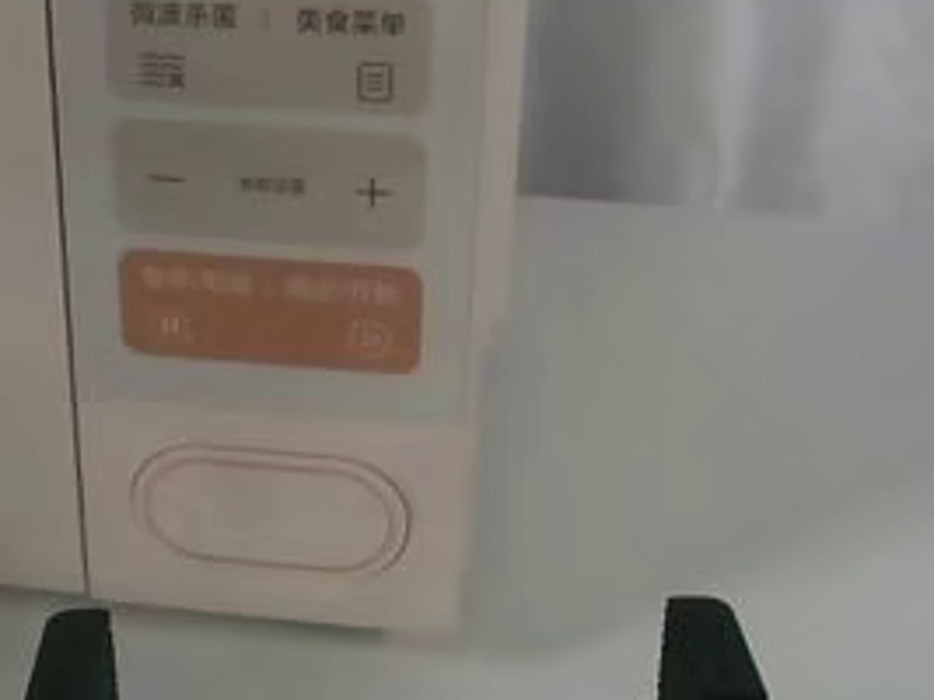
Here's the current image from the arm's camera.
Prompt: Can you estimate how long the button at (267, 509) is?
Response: approximately 5.8 centimetres

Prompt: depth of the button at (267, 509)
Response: approximately 28.4 centimetres

